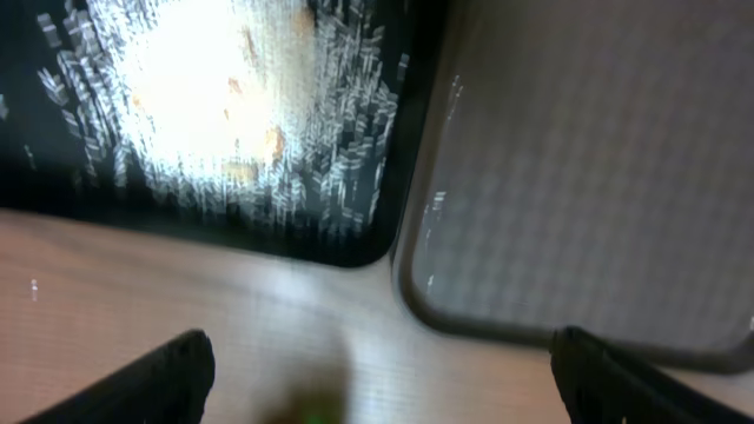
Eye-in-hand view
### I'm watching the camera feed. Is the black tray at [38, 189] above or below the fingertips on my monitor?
The black tray at [38, 189] appears above the fingertips in the picture.

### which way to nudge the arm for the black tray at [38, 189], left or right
It's left for the black tray at [38, 189].

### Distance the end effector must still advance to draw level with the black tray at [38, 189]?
About 13 centimetres along the axis.

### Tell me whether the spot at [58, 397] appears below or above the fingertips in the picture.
The spot at [58, 397] appears below the fingertips in the picture.

